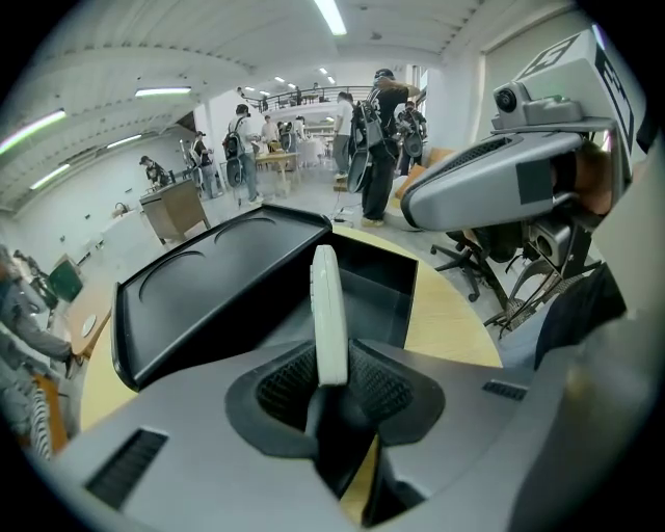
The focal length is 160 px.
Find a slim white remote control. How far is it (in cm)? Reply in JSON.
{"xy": [328, 311], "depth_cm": 10.5}
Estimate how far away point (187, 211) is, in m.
1.472
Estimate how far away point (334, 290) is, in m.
0.113
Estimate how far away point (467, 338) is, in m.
0.152
